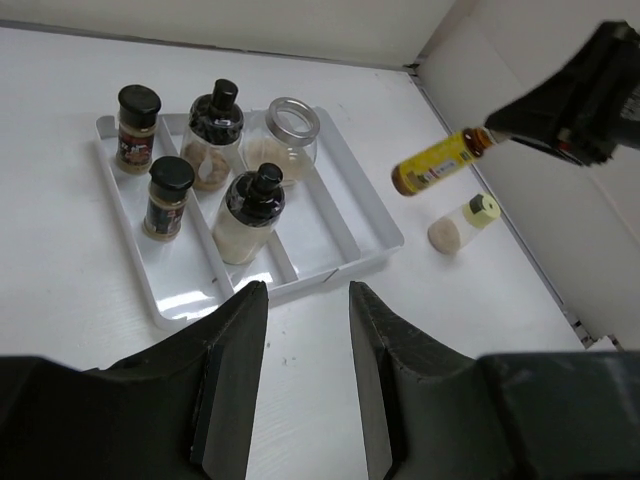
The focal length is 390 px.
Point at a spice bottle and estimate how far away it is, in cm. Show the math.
Location: (138, 100)
Edges: (119, 129), (155, 130)
Span in the image = sqrt((155 - 119)^2 + (130 - 129)^2) = 36 px
Real span ≈ 3.6 cm
Depth = focal length * real span / span in the image = 390 * 3.6 / 36 = 39.0 cm
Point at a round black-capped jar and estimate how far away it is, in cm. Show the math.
Location: (172, 172)
Edges: (149, 195), (186, 201)
Span in the image = sqrt((186 - 149)^2 + (201 - 195)^2) = 37 px
Real span ≈ 3.6 cm
Depth = focal length * real span / span in the image = 390 * 3.6 / 37 = 37.9 cm
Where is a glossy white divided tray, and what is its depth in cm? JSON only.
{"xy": [336, 230], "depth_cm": 55.5}
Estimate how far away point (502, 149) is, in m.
0.850
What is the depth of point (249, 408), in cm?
11.4
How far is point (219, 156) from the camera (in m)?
0.453
